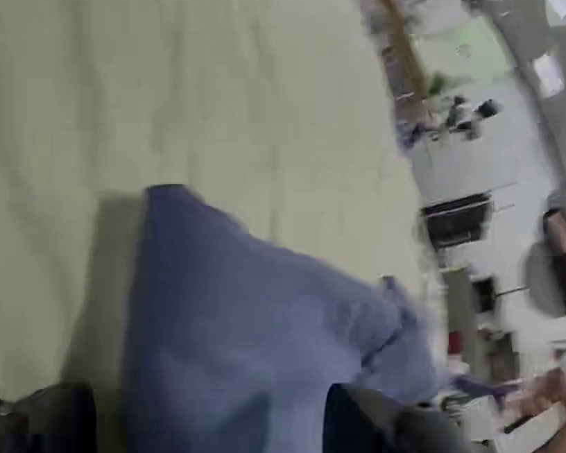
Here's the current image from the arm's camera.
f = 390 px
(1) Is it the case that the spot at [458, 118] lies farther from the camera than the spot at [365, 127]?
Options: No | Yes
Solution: Yes
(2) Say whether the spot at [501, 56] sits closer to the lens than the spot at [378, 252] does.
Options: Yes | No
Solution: No
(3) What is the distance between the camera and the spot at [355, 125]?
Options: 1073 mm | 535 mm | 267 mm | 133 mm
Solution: 535 mm
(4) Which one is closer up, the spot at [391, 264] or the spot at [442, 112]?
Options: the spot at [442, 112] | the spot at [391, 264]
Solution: the spot at [391, 264]
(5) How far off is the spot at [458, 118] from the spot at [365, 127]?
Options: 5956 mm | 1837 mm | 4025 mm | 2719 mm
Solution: 4025 mm
